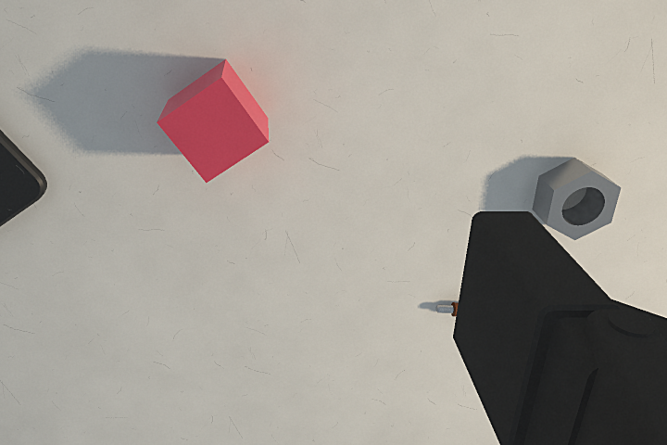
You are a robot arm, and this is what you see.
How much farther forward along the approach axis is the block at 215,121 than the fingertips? Approx. 18.5 cm
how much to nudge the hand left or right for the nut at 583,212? 19.0 cm to the right
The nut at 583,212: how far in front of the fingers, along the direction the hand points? Approx. 22.2 cm
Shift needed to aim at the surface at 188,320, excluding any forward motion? 5.1 cm to the left / 17.1 cm down
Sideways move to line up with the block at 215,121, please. 2.1 cm to the left
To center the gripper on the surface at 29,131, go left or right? Left
